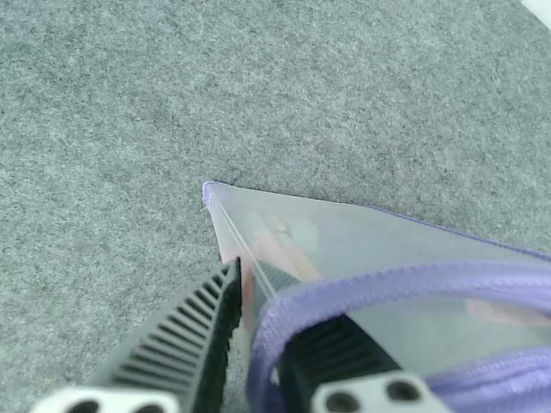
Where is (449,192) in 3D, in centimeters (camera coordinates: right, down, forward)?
(15.4, -1.3, 34.1)

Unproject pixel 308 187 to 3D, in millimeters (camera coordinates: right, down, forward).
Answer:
(28, -16, 310)

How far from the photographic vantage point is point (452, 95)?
35.9 centimetres

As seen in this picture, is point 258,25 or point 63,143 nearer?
point 63,143

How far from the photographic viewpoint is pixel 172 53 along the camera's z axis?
0.304 m

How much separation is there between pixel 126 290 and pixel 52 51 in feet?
0.597

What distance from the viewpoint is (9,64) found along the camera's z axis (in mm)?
276

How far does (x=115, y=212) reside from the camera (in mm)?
275

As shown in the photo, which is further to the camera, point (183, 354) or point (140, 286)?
point (140, 286)

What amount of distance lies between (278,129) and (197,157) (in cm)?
6.9

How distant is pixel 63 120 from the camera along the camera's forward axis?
10.93 inches

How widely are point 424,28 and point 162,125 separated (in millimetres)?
259

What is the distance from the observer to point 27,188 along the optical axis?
10.43 inches

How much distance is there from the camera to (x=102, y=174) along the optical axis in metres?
0.277

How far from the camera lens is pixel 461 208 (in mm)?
341

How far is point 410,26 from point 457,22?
5.3 cm

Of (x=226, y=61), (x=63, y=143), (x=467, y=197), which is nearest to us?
(x=63, y=143)

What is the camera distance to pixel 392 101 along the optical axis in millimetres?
343

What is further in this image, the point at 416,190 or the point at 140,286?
the point at 416,190

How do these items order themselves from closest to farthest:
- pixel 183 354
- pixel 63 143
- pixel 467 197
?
pixel 183 354, pixel 63 143, pixel 467 197

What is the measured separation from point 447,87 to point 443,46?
0.041 metres

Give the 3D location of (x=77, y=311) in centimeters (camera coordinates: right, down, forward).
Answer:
(-13.1, 6.9, 25.9)

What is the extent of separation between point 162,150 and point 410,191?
206 mm
